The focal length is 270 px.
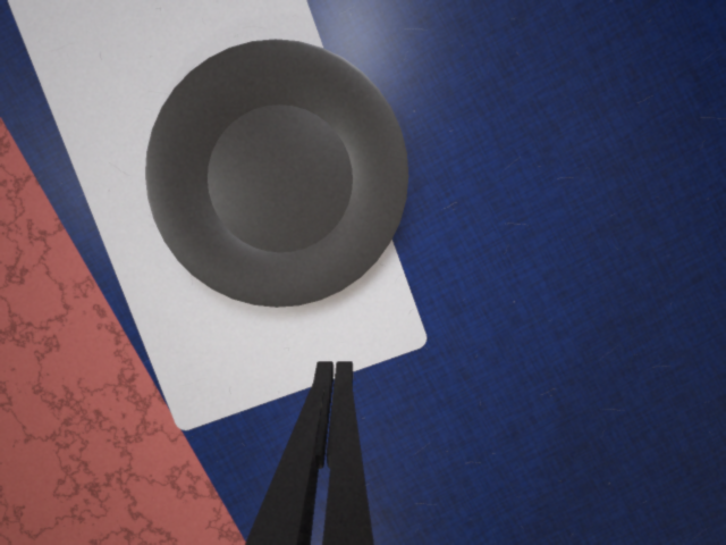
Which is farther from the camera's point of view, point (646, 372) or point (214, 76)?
point (646, 372)

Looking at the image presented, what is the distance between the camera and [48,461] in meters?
0.998

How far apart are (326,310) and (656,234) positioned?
0.332m

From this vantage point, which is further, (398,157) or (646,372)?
(646,372)

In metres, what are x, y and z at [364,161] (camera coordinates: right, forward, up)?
(0.002, 0.259, 0.105)

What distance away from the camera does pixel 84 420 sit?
0.990m

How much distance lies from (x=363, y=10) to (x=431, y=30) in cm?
6.8

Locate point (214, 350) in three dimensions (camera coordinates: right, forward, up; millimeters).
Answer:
(-150, 276, -79)

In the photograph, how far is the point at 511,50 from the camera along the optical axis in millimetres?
261

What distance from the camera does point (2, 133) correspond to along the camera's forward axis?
951 mm

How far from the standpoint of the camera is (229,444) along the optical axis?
28.1 cm

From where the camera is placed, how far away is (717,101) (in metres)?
0.261

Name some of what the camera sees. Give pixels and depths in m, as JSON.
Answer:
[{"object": "plate", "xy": [277, 173], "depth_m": 0.264}]

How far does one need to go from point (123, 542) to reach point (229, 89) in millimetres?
1579

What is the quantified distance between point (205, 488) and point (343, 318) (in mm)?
1172

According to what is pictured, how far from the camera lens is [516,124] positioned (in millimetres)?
264

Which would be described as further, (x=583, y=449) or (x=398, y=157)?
(x=583, y=449)

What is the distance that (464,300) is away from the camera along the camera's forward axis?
10.70 inches
